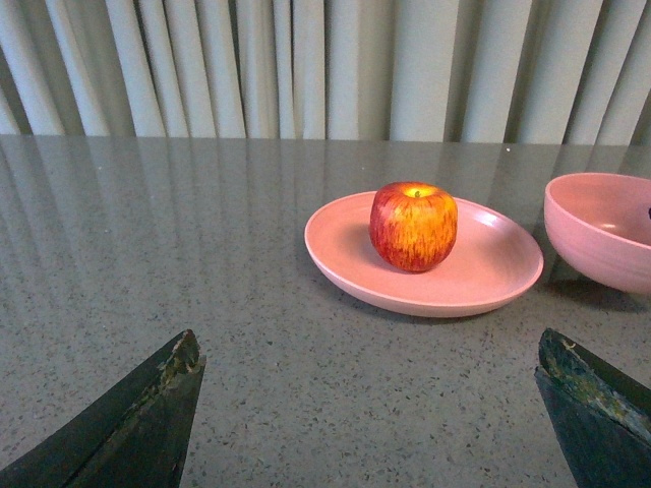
> Should the end effector go left or right so it's aligned with the bowl located at column 600, row 234? Tell me briefly.
Right!
> What's the forward offset of the bowl located at column 600, row 234 from the fingertips along the tool axis? Tell me briefly.
About 16.0 cm, forward only.
> Is the apple located at column 414, row 227 less than 10 cm away from the gripper tips or not?
No.
> Would a 30 cm advance of the TCP along its approach vector fall short of the plate located at column 478, row 280?
No.
> The plate located at column 478, row 280: left or right of the hand? Tell me briefly.
Right, I think.
